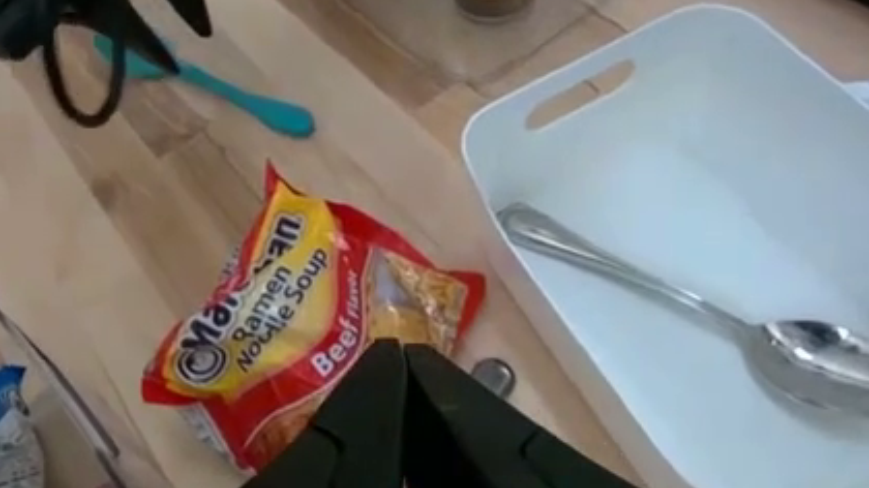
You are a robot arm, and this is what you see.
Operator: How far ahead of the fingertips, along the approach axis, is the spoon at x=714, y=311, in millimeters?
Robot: About 178 mm, forward only.
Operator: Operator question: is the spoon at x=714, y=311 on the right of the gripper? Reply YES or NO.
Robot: YES
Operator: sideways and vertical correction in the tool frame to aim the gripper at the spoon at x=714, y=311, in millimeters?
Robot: Shift 157 mm right and 73 mm down.
